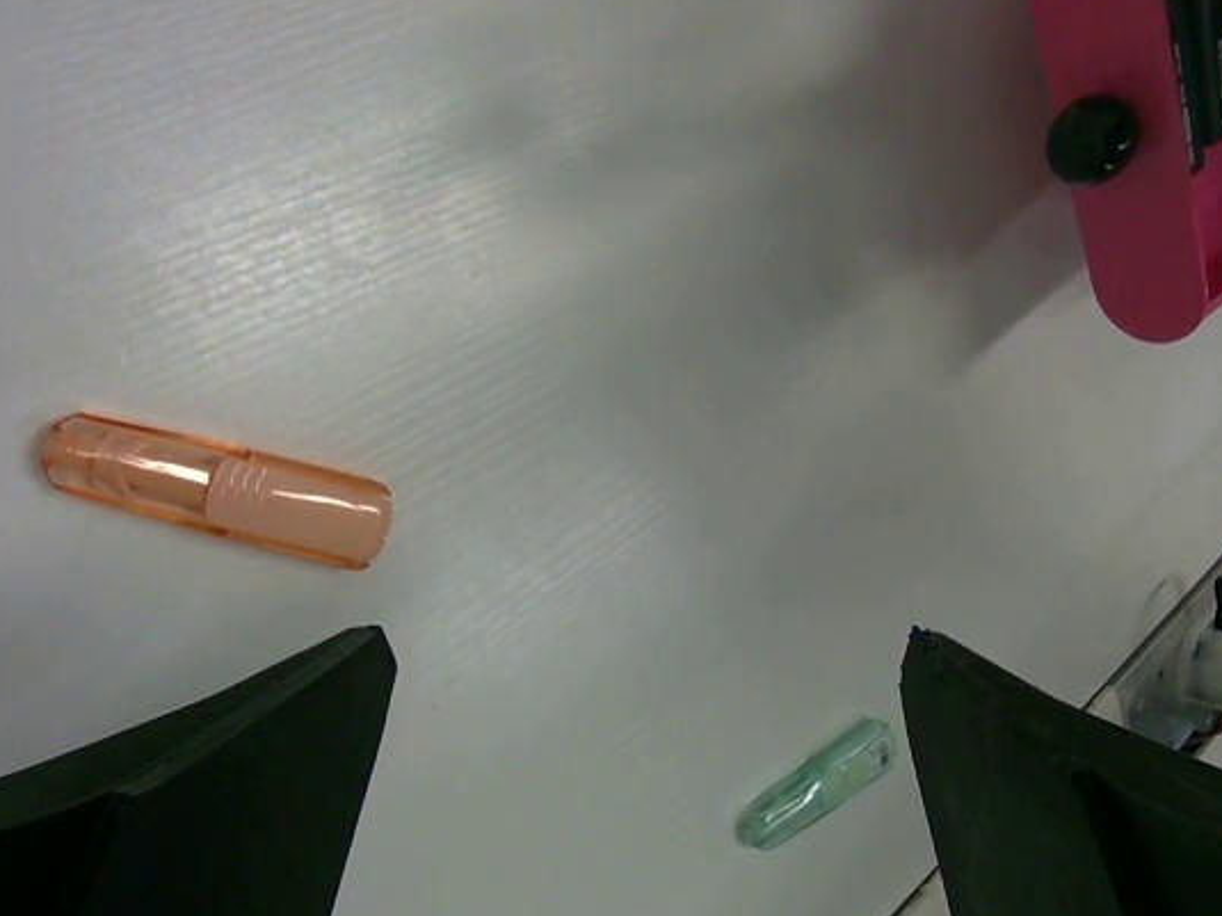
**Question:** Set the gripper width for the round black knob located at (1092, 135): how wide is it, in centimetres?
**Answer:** 3.0 cm or so.

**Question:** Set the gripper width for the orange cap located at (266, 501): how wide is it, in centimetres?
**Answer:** 2.3 cm or so.

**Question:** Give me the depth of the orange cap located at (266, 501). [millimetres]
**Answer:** The orange cap located at (266, 501) sits about 240 mm away.

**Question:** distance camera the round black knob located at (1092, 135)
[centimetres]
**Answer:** Roughly 31.1 cm from the viewpoint.

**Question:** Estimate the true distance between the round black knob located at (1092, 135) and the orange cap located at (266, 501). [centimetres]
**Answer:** That's roughly 29.7 cm.

